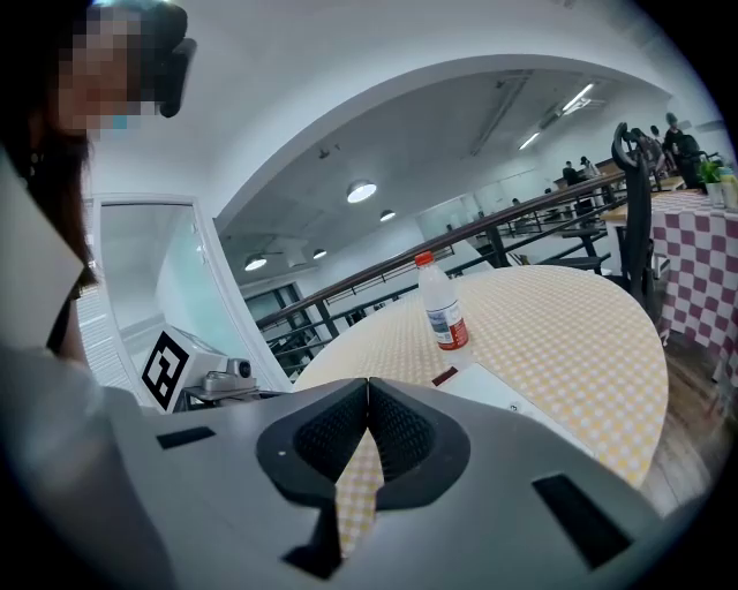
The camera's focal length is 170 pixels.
1. How far back from the lens is the surface at (437, 357)?
1: 50 cm
2: 36 cm
3: 70 cm
2
2. How far back from the lens is the surface at (216, 302)?
1: 73 cm
2: 128 cm
2
3. How far back from the lens is the surface at (355, 360)?
1: 54 cm
2: 28 cm
3: 103 cm
4: 14 cm
1
4. How far back from the lens is the phone at (498, 392)?
1: 16 cm
2: 8 cm
1
5. How far back from the lens is the surface at (518, 341)?
1: 27 cm
2: 59 cm
1
6. How far back from the lens is the surface at (241, 328)?
1: 135 cm
2: 41 cm
3: 74 cm
1
7. How far away does the surface at (233, 214) sit from the point where this was shot?
1: 149 cm
2: 348 cm
3: 227 cm
1
